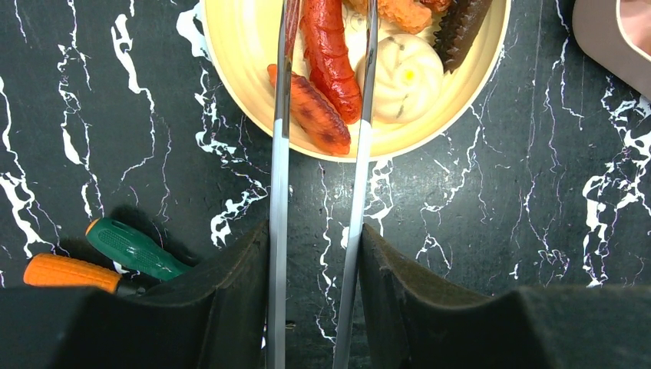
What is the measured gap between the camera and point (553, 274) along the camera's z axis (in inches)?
12.00

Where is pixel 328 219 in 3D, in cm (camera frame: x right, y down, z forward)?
(0.7, 2.6, 27.6)

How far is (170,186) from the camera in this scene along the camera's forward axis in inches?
10.23

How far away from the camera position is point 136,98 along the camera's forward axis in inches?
9.48

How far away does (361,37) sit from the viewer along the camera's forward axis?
233mm

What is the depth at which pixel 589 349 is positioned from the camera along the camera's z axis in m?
0.03

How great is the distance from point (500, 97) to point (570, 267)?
0.582 ft

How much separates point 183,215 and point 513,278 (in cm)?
29.7

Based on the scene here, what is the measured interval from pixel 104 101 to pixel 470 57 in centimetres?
26.7

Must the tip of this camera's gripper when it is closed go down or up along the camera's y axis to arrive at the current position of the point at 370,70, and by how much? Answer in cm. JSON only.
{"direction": "up", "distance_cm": 6.3}

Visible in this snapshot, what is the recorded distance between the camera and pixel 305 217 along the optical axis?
0.901 feet

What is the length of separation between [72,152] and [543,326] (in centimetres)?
30.3

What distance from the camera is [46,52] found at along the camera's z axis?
229 mm

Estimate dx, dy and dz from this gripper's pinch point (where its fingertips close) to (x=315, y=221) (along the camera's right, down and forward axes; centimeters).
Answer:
(-0.1, 1.0, 12.6)

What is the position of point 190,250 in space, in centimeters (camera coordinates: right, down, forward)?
(-10.7, 5.2, 27.5)

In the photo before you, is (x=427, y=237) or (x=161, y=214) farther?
(x=427, y=237)

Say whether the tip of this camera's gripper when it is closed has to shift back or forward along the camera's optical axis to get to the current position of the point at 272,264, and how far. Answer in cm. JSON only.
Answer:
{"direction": "back", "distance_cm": 2.7}

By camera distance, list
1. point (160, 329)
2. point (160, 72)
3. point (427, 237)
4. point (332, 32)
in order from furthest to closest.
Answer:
1. point (427, 237)
2. point (160, 72)
3. point (332, 32)
4. point (160, 329)

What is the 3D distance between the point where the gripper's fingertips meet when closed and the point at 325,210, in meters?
0.12

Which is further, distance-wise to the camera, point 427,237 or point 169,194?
point 427,237

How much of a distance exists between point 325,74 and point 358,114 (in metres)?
0.04

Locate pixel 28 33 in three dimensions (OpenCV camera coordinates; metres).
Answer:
(-0.200, -0.106, 0.225)

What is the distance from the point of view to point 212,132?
251 millimetres

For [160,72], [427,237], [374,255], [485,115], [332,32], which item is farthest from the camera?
[427,237]

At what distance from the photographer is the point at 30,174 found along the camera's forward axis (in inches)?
9.86

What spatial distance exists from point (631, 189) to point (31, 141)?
1.609 feet
